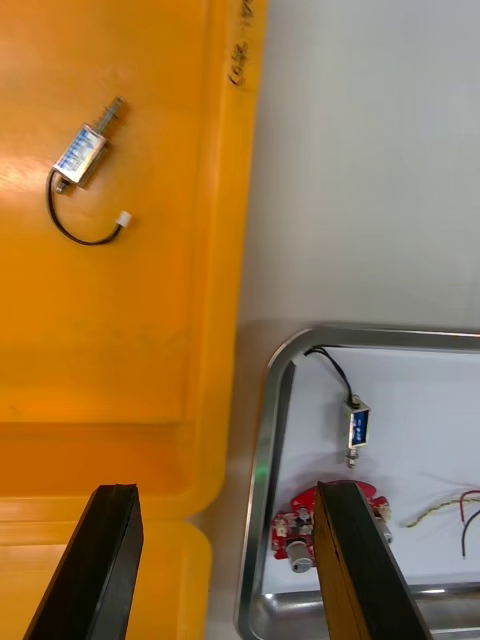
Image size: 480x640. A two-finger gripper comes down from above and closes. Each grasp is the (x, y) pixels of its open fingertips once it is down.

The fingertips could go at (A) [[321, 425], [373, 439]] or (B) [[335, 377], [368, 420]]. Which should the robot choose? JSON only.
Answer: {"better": "A", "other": "slips"}

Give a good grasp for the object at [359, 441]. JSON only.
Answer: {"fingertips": [[327, 410], [376, 406]]}

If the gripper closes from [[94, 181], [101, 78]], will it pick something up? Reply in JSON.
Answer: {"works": false, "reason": "finger_hits_object"}

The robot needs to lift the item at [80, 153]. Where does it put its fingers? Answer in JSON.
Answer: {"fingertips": [[68, 119], [124, 162]]}

